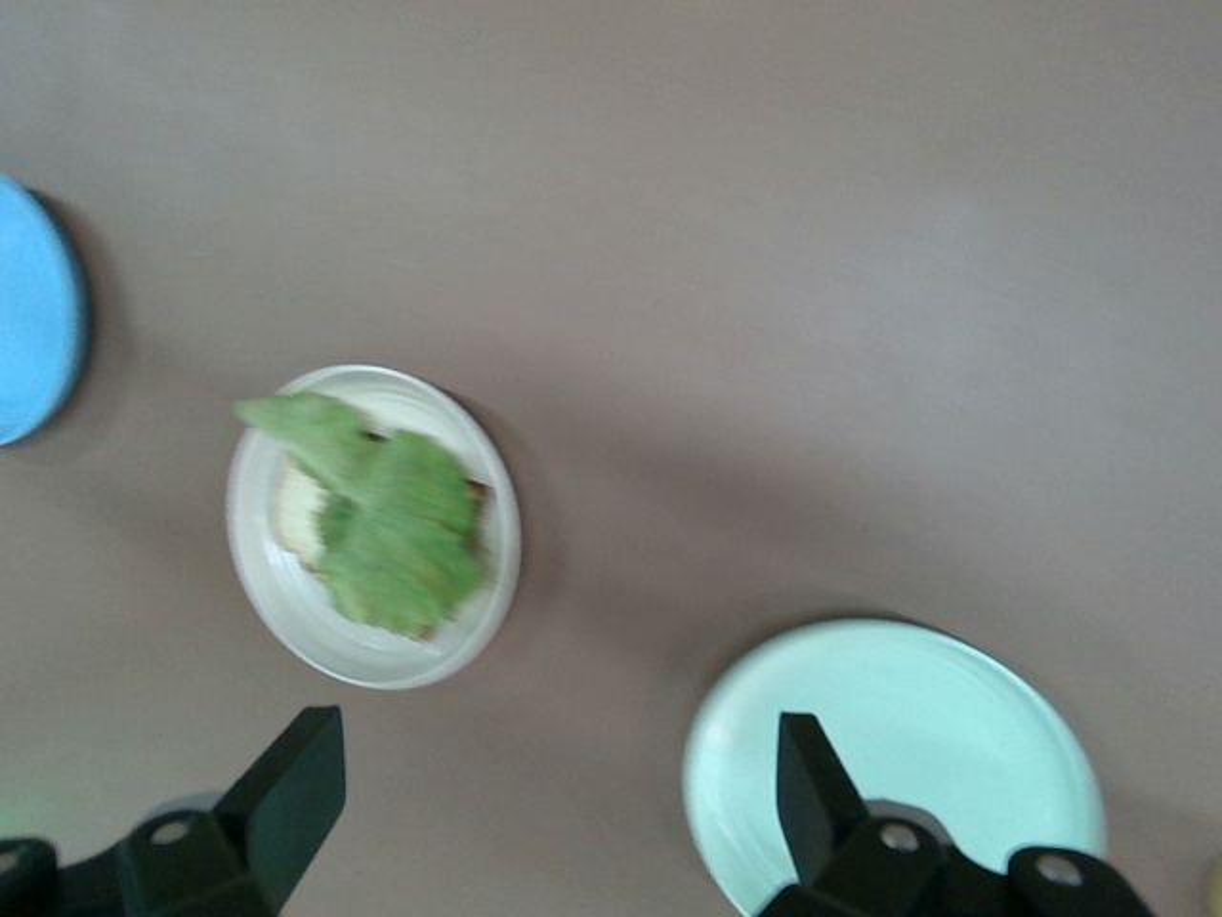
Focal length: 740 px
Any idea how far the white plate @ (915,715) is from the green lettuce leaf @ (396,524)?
30.3cm
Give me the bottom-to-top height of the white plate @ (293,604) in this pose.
2.3cm
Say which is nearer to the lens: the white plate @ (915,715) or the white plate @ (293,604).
the white plate @ (915,715)
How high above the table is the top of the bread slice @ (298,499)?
1.6cm
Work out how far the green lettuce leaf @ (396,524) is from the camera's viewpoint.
42.6cm
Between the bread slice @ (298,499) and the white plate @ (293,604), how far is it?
6.9cm
